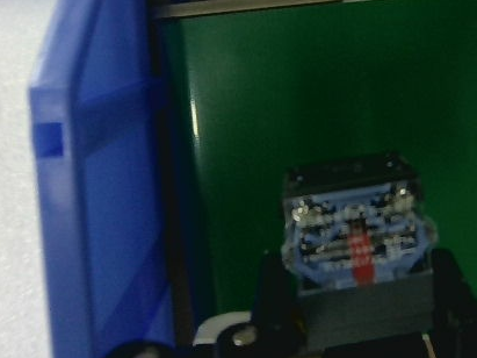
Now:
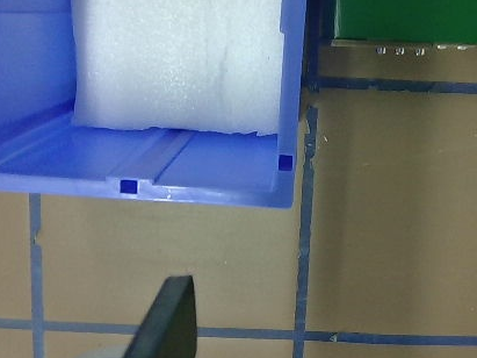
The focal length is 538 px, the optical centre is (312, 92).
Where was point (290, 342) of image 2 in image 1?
out of view
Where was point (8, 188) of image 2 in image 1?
out of view
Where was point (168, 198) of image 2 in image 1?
out of view
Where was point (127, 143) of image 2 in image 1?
out of view
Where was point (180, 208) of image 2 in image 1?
out of view
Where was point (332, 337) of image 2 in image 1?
out of view
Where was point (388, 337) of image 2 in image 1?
out of view
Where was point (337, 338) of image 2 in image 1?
out of view
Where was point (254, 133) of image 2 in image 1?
out of view
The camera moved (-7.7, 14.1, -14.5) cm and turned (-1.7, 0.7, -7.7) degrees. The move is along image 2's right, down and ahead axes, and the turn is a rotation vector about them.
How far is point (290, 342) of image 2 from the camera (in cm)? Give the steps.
Same point in image 1: out of view, so can't triangulate
Depth by eye ~ 50.1 cm
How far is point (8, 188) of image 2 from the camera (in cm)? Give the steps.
Same point in image 1: out of view, so can't triangulate
Depth by eye ~ 33.1 cm
